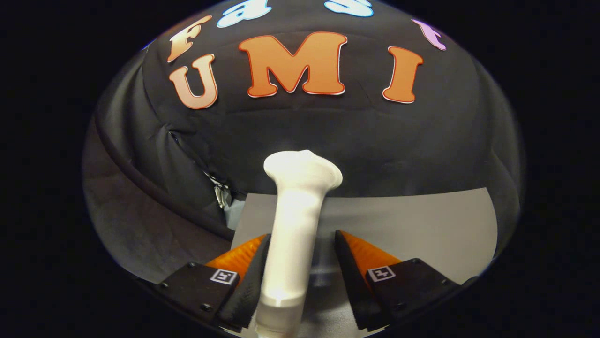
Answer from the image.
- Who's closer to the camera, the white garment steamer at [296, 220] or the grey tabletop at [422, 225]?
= white garment steamer
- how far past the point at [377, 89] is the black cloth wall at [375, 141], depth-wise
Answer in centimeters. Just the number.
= 20.0
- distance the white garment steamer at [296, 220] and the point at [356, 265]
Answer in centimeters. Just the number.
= 7.5
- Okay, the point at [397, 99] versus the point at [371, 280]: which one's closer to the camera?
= point at [371, 280]
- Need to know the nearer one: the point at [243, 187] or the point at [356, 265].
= point at [356, 265]
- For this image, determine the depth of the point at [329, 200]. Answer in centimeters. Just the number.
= 21.7
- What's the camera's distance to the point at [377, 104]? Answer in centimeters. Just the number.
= 54.3
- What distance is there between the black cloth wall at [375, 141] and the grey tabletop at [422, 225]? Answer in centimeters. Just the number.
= 61.5
